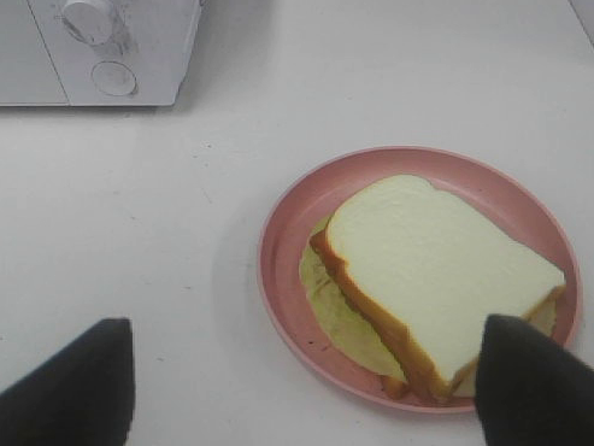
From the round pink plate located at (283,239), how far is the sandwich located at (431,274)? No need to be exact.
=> about 4 inches
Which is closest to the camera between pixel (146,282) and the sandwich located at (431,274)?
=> the sandwich located at (431,274)
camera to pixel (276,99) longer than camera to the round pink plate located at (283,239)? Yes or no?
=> yes
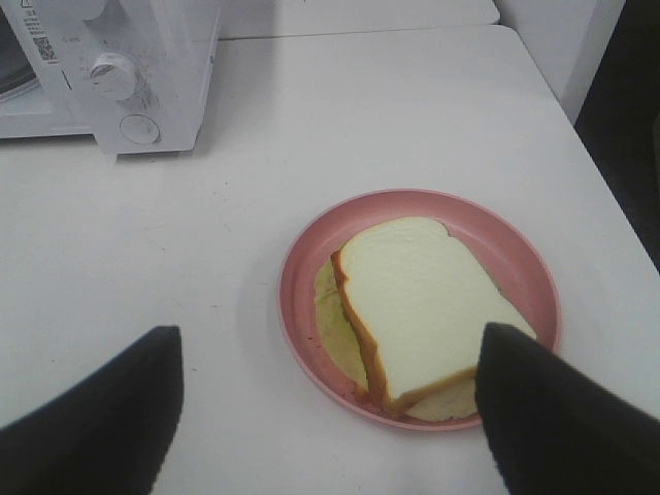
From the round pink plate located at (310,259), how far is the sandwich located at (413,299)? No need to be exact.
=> about 4 inches
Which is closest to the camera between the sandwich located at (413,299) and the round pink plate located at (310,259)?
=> the sandwich
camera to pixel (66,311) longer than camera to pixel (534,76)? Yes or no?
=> no
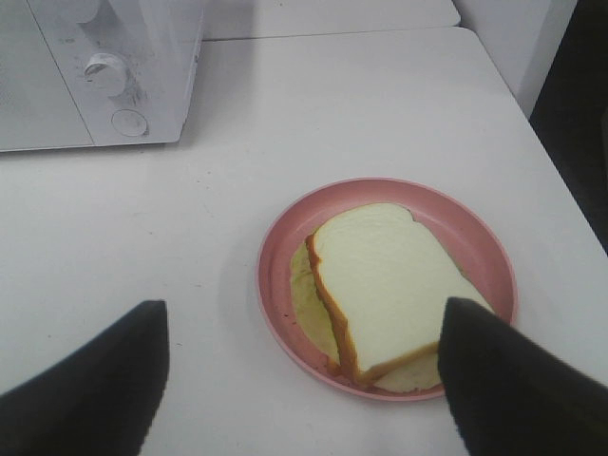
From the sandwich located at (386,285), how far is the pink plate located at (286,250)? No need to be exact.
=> about 4 inches
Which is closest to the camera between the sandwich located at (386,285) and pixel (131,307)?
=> the sandwich located at (386,285)
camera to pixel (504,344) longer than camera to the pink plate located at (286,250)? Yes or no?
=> no
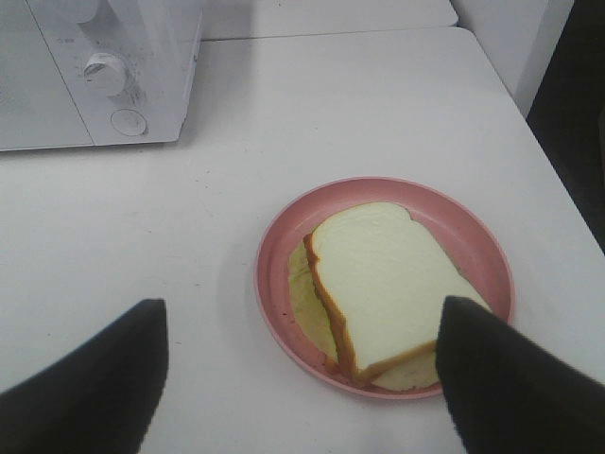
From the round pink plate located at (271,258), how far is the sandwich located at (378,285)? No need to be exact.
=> about 4 inches
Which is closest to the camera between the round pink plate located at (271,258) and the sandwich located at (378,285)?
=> the sandwich
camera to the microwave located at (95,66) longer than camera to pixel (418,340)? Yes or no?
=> yes
